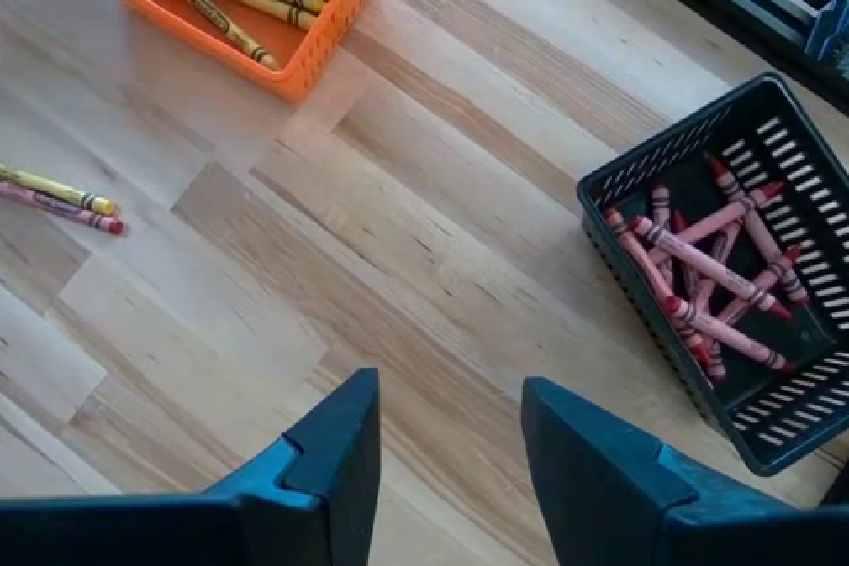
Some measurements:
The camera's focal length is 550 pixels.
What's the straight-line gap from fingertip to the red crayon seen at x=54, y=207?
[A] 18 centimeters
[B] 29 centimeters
[B] 29 centimeters

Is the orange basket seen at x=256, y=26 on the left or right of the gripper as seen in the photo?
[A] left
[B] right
[A] left

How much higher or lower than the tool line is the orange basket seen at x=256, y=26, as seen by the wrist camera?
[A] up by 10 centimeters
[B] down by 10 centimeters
[A] up by 10 centimeters

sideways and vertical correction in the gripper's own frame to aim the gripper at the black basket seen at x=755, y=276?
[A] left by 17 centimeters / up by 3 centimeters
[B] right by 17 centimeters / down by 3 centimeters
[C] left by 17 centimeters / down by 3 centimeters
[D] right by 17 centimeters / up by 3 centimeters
[B] right by 17 centimeters / down by 3 centimeters

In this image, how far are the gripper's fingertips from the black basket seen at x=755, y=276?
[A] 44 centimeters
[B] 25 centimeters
[B] 25 centimeters

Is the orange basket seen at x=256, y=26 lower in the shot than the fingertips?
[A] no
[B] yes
[A] no

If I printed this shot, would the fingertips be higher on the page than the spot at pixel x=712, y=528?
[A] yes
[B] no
[A] yes

